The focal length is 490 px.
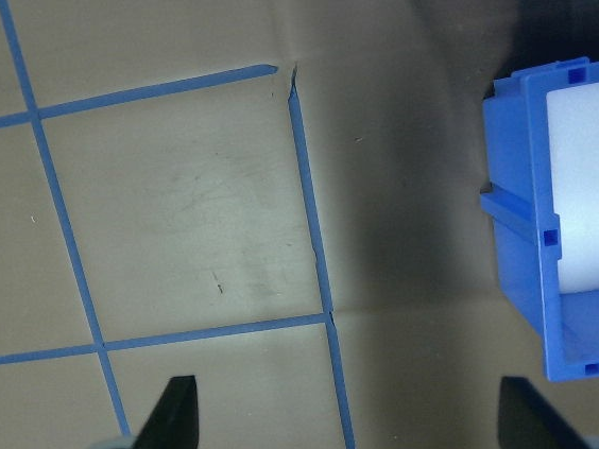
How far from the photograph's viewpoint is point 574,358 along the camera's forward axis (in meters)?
0.346

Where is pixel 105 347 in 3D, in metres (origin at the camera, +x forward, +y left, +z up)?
(0.506, 0.200, -0.127)

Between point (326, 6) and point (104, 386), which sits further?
point (104, 386)

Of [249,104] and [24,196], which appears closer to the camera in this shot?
[249,104]

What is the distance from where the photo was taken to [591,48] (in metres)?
0.407

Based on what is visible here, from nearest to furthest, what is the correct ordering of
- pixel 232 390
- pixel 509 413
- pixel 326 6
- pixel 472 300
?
pixel 509 413, pixel 326 6, pixel 472 300, pixel 232 390

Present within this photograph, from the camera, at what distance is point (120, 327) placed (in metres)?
0.500

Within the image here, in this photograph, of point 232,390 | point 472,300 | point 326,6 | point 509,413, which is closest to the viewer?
point 509,413

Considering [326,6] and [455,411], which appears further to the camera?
[455,411]

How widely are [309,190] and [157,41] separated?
187 mm

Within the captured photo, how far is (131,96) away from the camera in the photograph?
0.446 metres

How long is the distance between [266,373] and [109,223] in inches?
8.45

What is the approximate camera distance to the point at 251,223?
46.4 centimetres

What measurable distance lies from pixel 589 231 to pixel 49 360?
0.540 meters

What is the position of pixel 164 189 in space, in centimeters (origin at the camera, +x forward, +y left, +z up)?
(46.3, 12.8, 3.3)

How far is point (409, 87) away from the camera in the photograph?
425mm

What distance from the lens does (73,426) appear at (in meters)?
0.531

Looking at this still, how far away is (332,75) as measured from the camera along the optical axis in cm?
42.8

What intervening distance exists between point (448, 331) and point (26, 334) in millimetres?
431

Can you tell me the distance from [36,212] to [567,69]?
1.512 ft

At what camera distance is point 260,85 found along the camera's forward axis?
434 millimetres

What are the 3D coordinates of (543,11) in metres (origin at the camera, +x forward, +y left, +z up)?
(0.403, -0.199, 0.175)

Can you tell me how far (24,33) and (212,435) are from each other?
43.2cm
